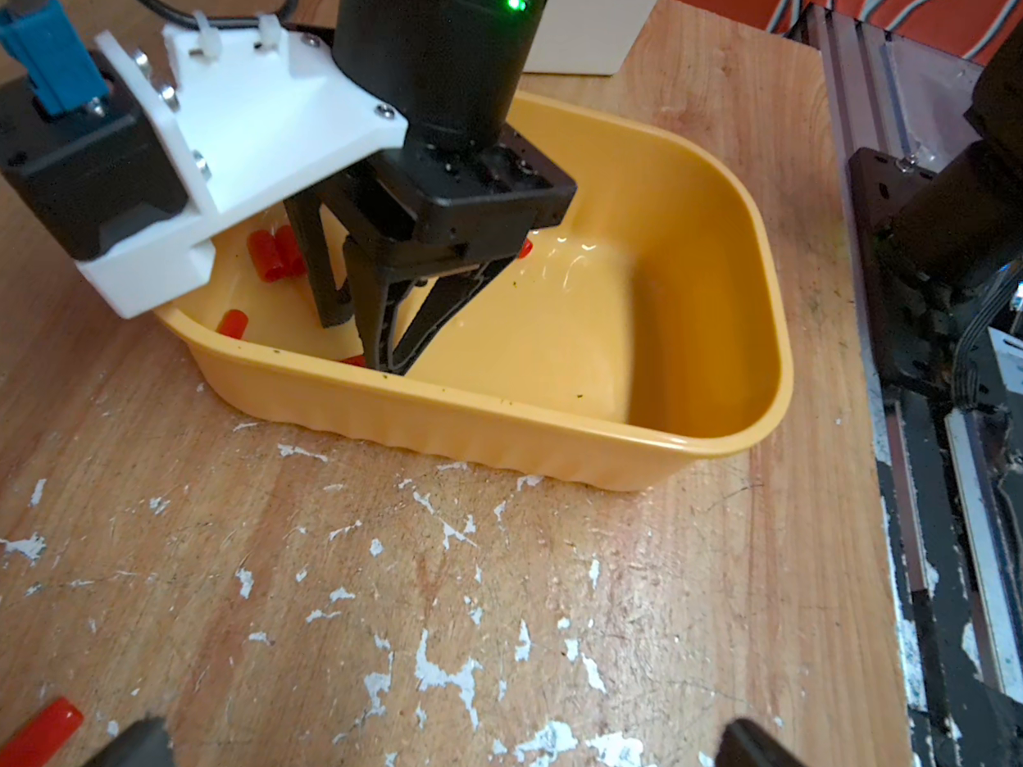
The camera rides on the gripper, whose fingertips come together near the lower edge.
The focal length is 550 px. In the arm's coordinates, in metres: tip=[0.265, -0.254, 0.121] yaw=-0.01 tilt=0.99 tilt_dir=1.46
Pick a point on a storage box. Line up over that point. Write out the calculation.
Storage box: at (490, 446)
Spot straight below the gripper: (388, 754)
Error right in the image ≈ 0.034 m
Error up in the image ≈ 0.098 m
Image right, in the arm's axes = (cos(yaw), sin(yaw)) = (cos(-0.01), sin(-0.01)) = (1.000, -0.010)
Image up, in the arm's axes = (-sin(yaw), cos(yaw)) = (0.010, 1.000)
Move = error right × image right + error up × image up = 0.034 × (1.000, -0.010) + 0.098 × (0.010, 1.000) = (0.035, 0.098) m
Target = tip + move = (0.265, -0.254) + (0.035, 0.098) = (0.300, -0.156) m
Distance to move = √(0.035² + 0.098²) = 0.104 m
Already lined up (within 0.02 m)? 0.104 ≥ 0.02, so no
